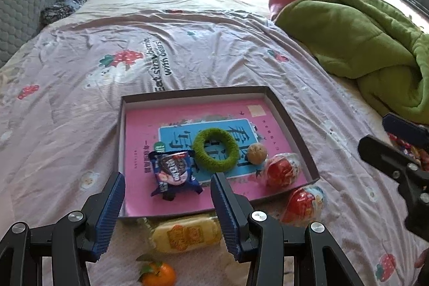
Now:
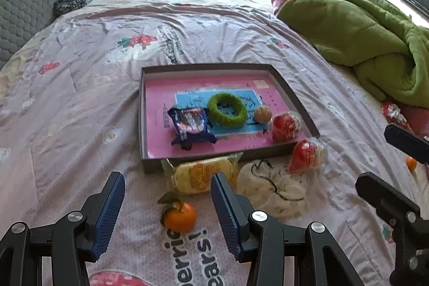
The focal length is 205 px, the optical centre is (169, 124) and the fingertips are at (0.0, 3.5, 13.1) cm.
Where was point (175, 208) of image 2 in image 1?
[152, 273]
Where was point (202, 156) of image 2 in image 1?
[183, 214]
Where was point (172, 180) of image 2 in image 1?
[150, 242]
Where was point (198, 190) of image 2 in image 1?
[178, 251]
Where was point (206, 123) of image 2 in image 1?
[191, 167]
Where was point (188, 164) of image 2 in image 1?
[167, 225]
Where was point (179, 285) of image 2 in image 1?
out of view
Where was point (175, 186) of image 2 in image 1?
[153, 247]
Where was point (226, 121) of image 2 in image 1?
[213, 166]
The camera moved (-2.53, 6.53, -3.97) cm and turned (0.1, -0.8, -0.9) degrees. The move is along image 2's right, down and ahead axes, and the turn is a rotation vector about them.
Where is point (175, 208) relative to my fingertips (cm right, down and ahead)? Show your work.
Same point in image 1: (152, 273)
Lens distortion: too large to triangulate
Depth by eye ≈ 22.0 cm
Right of the camera ≈ 0.6 cm
Down from the camera ≈ 9.7 cm
Offset = (right, down, depth) - fingertips = (0.6, 9.7, 22.0) - (0.0, 3.5, 13.1) = (0.6, 6.2, 8.9) cm
Would closing now pinch that exact spot? no
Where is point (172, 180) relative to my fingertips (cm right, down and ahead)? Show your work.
Same point in image 1: (150, 242)
Lens distortion: too large to triangulate
Depth by eye ≈ 24.6 cm
Right of the camera ≈ 0.4 cm
Down from the camera ≈ 7.0 cm
Offset = (right, down, depth) - fingertips = (0.4, 7.0, 24.6) - (0.0, 3.5, 13.1) = (0.4, 3.5, 11.5) cm
Would closing now pinch that exact spot? no
